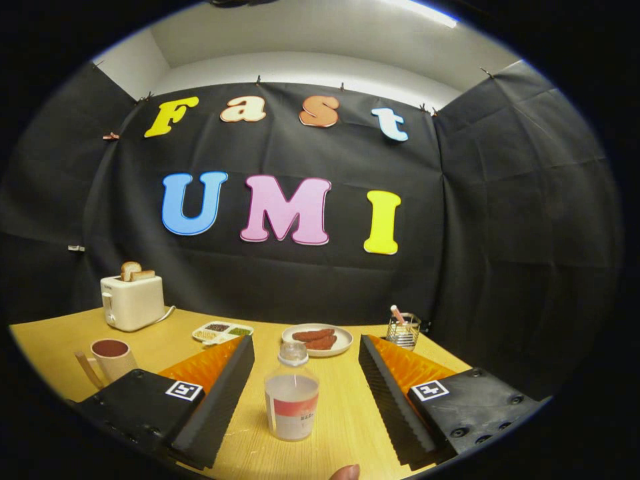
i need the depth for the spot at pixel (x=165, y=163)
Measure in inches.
About 32.3in.

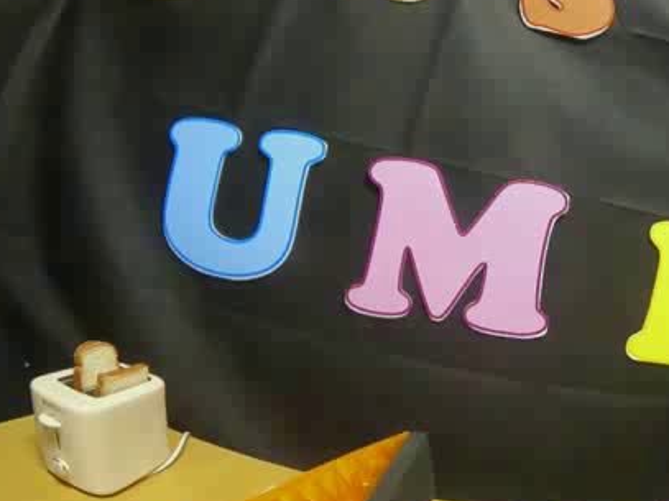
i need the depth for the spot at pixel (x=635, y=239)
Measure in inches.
About 32.1in.

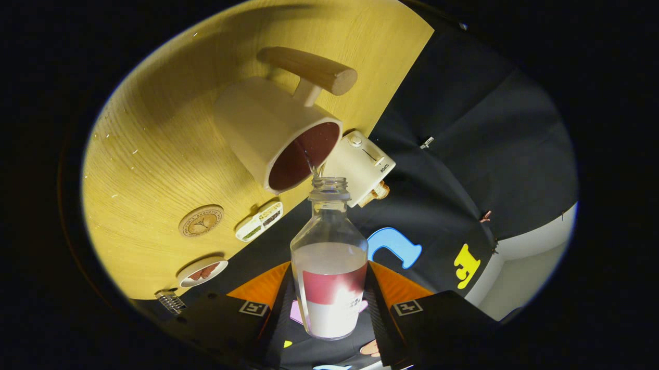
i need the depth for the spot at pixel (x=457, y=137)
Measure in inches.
About 32.2in.

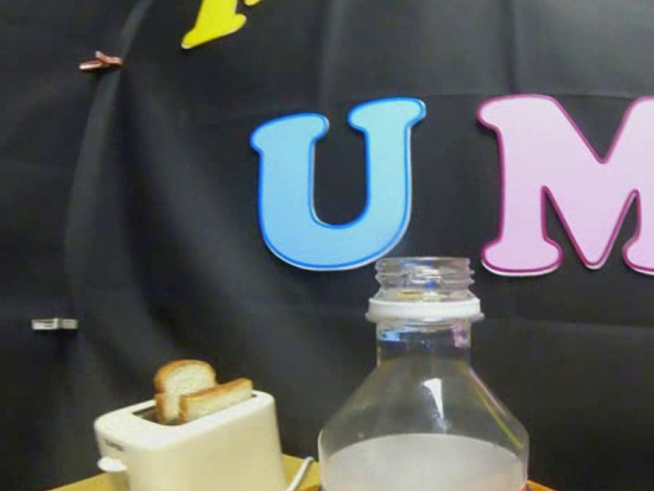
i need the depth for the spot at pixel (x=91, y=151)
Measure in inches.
About 44.5in.

